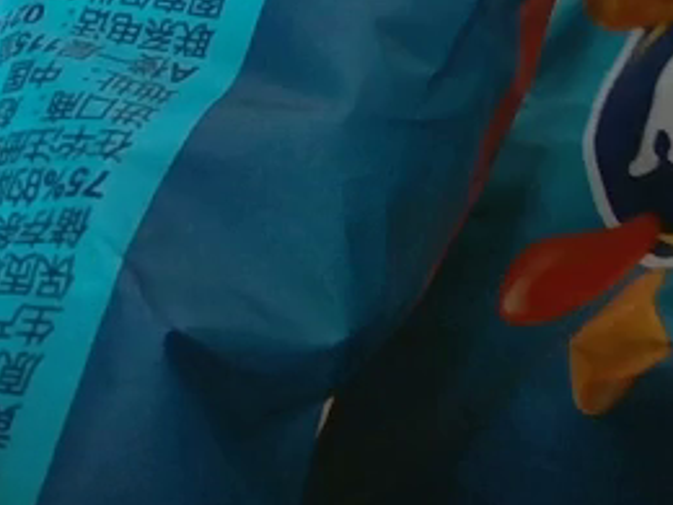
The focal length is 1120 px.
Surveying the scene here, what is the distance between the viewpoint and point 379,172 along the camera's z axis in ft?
0.298

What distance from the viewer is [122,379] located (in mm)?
77

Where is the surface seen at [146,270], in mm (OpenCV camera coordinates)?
(-14, 1, 79)

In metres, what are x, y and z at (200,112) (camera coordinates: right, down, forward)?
(-0.011, -0.011, 0.085)

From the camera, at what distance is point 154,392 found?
7.7 centimetres

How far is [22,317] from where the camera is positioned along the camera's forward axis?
0.078 m

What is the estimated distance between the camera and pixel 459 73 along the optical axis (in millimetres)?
97

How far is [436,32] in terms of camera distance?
0.314 ft

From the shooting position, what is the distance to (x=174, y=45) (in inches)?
3.44

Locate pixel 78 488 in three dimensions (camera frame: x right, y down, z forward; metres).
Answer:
(-0.018, 0.016, 0.074)

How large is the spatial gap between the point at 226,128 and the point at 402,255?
0.018 metres

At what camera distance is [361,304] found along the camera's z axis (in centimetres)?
8.7

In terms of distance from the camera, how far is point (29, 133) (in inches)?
3.31

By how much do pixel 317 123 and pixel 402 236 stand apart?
0.012 m

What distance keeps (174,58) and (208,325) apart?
0.022m
